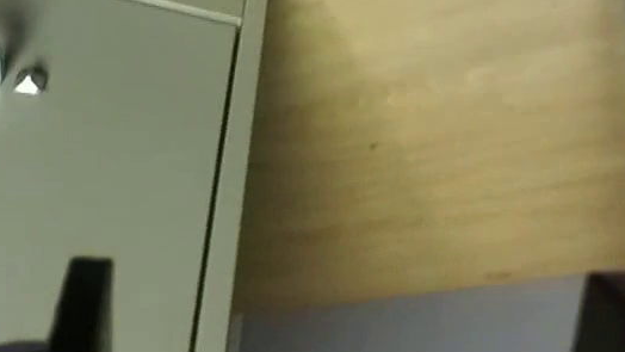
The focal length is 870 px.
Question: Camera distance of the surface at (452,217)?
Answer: Looks like 1270mm.

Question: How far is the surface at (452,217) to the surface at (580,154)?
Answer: That's roughly 187mm.

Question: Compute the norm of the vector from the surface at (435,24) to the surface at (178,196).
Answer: I'd say 604mm.

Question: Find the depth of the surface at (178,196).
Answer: Somewhere near 507mm.

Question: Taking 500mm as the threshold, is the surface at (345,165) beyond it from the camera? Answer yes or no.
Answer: yes

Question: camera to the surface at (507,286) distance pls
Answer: Maybe 1332mm.

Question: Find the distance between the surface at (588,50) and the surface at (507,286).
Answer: It comes to 401mm.

